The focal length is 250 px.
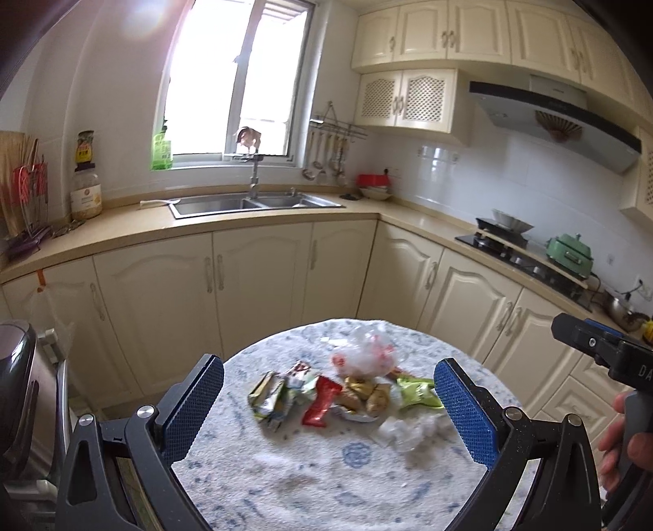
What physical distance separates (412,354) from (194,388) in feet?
1.490

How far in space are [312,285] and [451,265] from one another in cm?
74.9

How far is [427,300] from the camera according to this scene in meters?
1.351

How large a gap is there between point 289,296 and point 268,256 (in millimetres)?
279

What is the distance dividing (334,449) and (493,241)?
4.114 ft

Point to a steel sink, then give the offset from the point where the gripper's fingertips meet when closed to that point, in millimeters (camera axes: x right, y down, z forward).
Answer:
(245, 202), offset (-446, -473, 1140)

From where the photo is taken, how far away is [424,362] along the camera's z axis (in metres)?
0.457

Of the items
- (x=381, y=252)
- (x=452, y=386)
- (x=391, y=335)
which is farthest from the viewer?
(x=381, y=252)

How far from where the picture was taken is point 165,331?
99.7cm

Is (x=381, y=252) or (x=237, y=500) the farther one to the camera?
(x=381, y=252)

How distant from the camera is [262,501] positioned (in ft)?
0.668

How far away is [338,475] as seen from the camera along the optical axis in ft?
0.821

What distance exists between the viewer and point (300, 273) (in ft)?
4.413

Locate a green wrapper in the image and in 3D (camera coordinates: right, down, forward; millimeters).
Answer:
(416, 394), at (131, 165, 355)

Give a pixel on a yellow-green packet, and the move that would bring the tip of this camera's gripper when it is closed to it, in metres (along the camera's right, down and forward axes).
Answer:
(269,396), offset (-0.085, 0.119, 0.204)

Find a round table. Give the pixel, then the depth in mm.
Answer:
(318,486), 234 mm

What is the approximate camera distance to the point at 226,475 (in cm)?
22.2

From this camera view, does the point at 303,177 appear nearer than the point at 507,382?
No

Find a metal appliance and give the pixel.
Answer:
(20, 387)

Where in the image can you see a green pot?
(569, 250)

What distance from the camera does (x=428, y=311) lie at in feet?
4.469

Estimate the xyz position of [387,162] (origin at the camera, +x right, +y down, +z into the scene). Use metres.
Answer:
(0.466, -0.994, 1.905)

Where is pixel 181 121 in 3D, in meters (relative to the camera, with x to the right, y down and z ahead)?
(-0.845, -0.935, 1.087)
